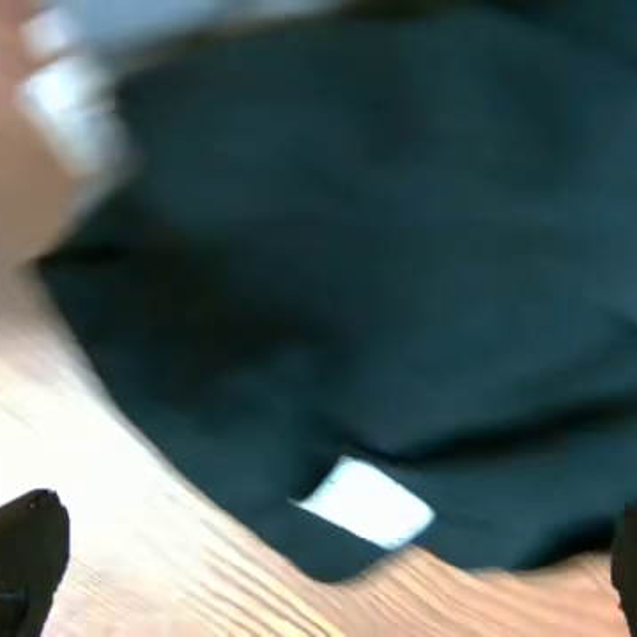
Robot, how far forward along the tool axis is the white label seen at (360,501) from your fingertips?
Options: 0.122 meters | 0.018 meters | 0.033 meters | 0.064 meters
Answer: 0.064 meters
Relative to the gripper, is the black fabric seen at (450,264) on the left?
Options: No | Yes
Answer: No
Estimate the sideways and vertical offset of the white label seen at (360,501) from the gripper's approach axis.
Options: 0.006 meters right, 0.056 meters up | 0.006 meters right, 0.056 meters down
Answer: 0.006 meters right, 0.056 meters down
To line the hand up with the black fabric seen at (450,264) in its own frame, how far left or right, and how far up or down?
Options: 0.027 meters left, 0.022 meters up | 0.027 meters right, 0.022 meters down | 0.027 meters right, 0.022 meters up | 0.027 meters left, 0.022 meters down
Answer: 0.027 meters right, 0.022 meters up
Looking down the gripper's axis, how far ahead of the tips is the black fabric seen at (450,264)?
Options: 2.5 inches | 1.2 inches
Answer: 2.5 inches
